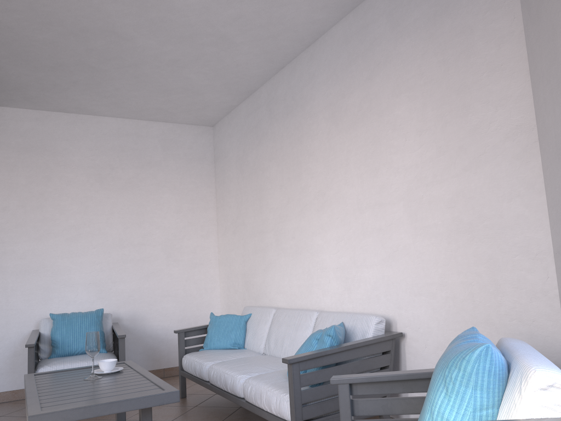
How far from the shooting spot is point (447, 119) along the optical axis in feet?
8.93

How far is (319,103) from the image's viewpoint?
3.89m

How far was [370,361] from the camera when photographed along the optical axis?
2.85 meters

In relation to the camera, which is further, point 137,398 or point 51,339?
point 51,339

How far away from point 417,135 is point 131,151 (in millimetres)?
3597

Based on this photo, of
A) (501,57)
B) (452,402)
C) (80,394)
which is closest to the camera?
(452,402)

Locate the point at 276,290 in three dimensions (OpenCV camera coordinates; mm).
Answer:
(-33, 742, 4490)

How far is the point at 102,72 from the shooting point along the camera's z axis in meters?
4.28

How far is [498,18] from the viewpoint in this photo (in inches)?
95.9

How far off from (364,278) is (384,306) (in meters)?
0.26

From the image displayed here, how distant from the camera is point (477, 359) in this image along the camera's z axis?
138 cm

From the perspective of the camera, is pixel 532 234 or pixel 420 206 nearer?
pixel 532 234

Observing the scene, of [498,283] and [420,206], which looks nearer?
[498,283]

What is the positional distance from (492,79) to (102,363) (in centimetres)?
289

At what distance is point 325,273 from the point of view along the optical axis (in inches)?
149

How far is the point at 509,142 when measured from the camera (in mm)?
2376

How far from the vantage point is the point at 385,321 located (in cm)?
301

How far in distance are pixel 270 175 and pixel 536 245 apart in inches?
108

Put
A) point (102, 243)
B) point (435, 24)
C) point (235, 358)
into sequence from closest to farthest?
point (435, 24) → point (235, 358) → point (102, 243)

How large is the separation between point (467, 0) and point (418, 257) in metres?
1.45

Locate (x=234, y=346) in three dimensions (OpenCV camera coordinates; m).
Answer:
(-0.41, 1.20, 4.29)

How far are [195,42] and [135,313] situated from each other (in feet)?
9.74

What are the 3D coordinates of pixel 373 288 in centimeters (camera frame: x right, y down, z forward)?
(63, 53, 327)
